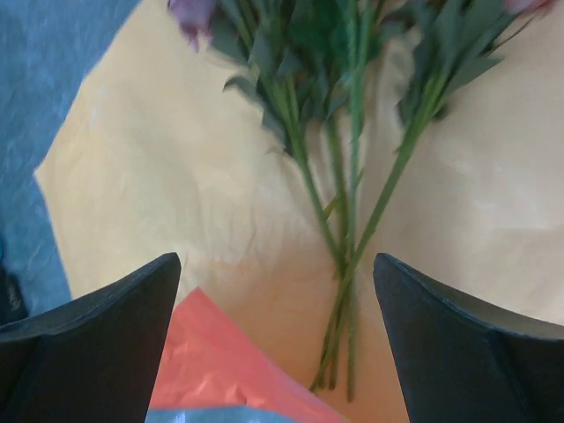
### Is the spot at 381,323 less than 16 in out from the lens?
yes

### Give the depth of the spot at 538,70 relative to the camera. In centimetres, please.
20.2 cm

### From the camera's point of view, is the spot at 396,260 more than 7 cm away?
yes

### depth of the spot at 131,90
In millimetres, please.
349 mm

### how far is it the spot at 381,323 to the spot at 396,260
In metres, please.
0.152 m

